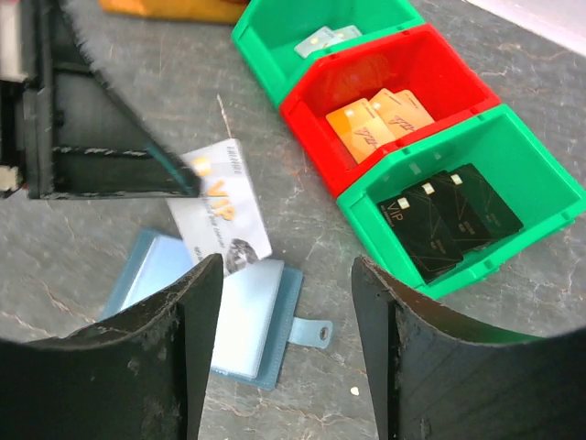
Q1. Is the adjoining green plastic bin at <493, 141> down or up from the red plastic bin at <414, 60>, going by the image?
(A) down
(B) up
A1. (A) down

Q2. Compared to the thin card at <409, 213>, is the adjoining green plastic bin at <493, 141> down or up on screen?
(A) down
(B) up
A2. (B) up

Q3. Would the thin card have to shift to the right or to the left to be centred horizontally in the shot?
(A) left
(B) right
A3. (A) left

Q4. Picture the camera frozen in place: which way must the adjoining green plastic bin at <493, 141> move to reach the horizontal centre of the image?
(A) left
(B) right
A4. (A) left

